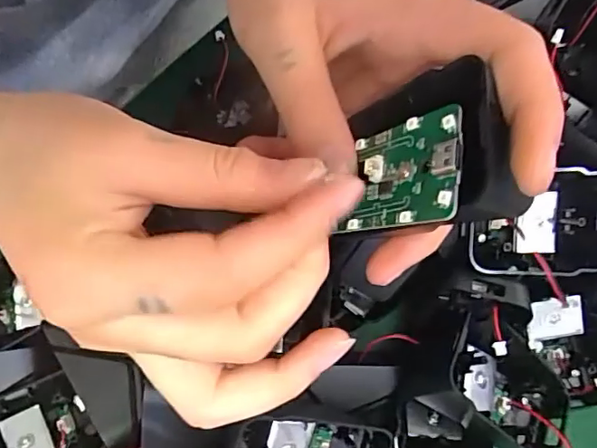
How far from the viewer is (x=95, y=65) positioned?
36.2 centimetres

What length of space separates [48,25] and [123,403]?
223 mm

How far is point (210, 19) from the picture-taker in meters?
0.43

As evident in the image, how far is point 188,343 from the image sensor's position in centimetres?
15.7

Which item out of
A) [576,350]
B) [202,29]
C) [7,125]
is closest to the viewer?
[7,125]

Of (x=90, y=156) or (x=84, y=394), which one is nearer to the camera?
(x=90, y=156)

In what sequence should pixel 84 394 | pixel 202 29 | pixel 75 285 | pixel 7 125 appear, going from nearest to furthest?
pixel 75 285 < pixel 7 125 < pixel 84 394 < pixel 202 29

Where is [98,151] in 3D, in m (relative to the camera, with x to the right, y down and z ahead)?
(-0.055, -0.020, 0.155)

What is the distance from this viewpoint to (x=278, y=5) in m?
0.18

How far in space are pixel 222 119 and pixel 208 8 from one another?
158 millimetres

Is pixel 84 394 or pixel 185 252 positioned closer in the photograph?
pixel 185 252

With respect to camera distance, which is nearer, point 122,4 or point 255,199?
point 255,199

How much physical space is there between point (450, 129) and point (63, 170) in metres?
0.10

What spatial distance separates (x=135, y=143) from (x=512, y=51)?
0.11 metres

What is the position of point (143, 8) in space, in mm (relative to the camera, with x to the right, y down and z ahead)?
(-103, -142, 374)

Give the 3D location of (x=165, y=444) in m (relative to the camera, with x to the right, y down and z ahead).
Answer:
(-0.055, 0.091, 0.226)

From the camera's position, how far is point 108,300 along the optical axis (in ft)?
0.46

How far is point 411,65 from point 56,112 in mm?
111

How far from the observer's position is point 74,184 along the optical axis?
149mm

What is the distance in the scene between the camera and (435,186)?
5.91 inches

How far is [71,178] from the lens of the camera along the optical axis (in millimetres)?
149

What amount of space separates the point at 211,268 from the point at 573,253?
0.576 ft

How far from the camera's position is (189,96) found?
0.33 m
